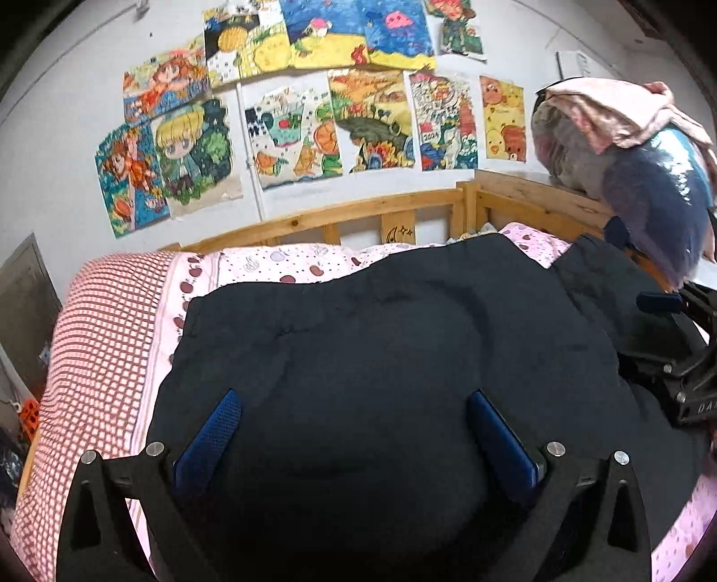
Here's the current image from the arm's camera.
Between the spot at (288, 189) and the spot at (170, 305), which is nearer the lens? The spot at (170, 305)
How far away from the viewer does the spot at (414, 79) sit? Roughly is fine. About 26 in
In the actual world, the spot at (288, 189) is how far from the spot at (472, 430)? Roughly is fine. About 33 in
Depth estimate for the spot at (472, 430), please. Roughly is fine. About 4 in
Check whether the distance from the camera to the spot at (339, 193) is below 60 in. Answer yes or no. Yes
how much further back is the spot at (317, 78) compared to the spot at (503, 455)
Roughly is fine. About 21 in
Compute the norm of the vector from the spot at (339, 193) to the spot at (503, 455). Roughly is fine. About 34 in
